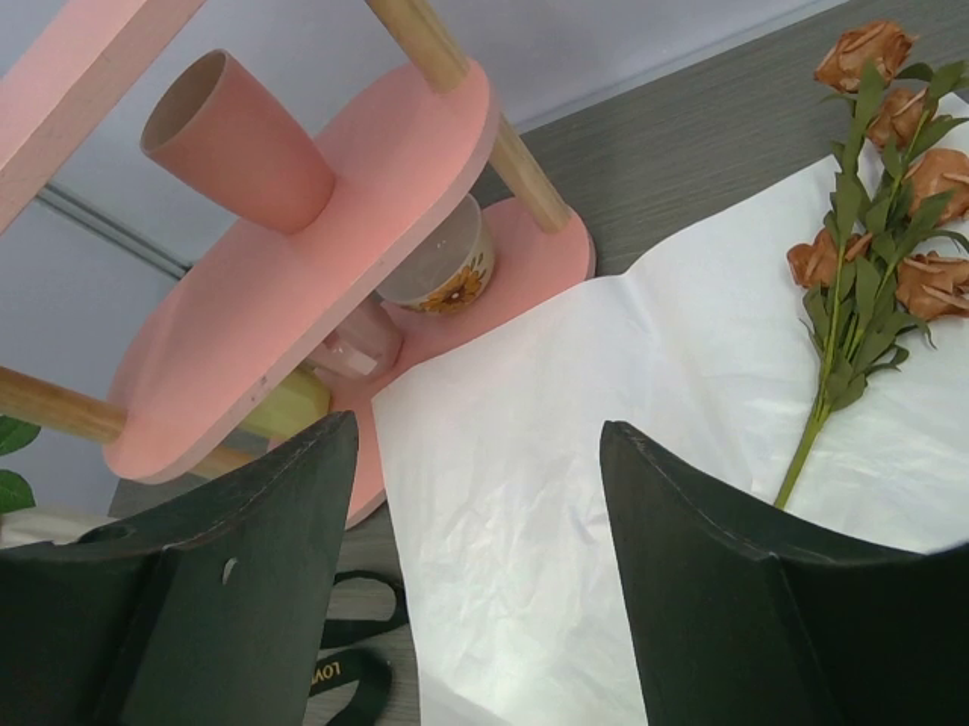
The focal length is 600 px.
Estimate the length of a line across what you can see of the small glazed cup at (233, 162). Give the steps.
Actual size ≈ 7.4 cm
Opposite edges: (207, 196), (280, 105)
Apparent size = √((280 - 207)² + (196 - 105)²) = 117 px
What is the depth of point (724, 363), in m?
0.415
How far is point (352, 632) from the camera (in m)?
0.485
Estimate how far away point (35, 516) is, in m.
0.453
